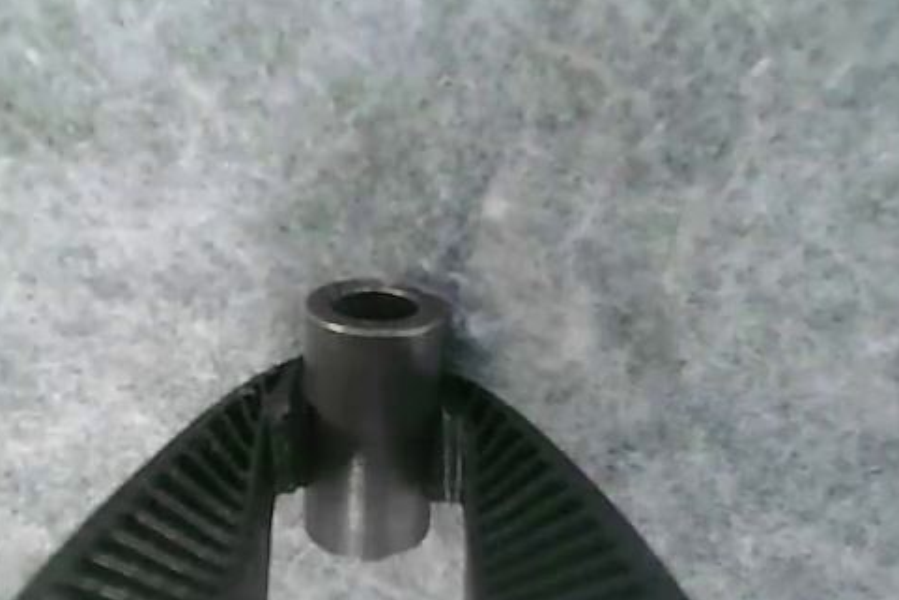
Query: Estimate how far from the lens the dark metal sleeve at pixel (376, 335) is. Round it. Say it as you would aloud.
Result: ten centimetres
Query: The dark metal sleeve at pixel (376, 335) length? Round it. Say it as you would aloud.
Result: four centimetres
